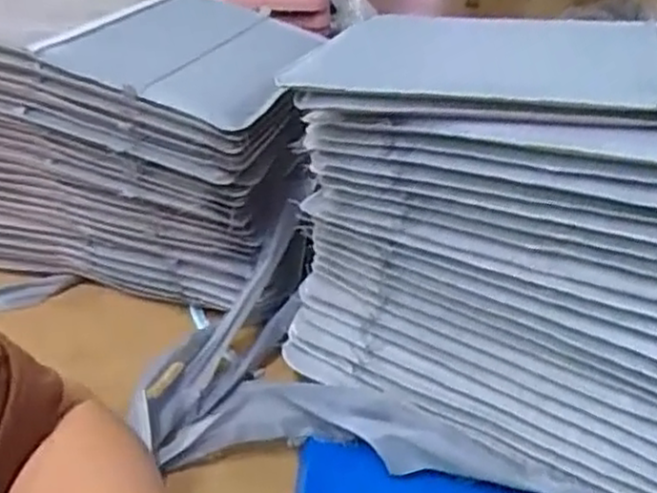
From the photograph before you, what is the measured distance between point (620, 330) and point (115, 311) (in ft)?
1.461

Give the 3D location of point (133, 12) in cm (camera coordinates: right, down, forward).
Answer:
(-17.0, -20.4, 64.8)

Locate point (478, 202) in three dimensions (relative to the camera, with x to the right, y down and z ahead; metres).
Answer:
(0.098, -0.029, 0.483)

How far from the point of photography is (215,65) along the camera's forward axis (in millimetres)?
593

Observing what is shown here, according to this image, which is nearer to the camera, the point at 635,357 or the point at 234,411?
the point at 635,357

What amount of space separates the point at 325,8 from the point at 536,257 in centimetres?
79.3

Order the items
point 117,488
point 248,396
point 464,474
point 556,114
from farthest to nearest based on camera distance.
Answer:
point 248,396 > point 464,474 > point 556,114 > point 117,488

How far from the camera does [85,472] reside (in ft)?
1.118

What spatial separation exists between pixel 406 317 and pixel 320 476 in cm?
12.9

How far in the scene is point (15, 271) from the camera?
0.705m

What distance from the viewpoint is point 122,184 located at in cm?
60.7

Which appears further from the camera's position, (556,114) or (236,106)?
(236,106)

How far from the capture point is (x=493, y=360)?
53.2cm

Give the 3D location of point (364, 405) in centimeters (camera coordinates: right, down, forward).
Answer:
(2.7, 11.7, 55.8)

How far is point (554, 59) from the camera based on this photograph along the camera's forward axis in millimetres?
638

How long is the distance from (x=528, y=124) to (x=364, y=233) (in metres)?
0.156

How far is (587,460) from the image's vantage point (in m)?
0.505

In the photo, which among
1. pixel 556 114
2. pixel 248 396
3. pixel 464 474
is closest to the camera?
pixel 556 114

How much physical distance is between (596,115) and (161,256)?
387 mm

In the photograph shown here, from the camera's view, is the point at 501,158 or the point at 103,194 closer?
the point at 501,158

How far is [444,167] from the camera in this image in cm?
48.1

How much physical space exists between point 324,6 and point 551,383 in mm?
814

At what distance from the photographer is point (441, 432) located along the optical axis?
53.5 cm
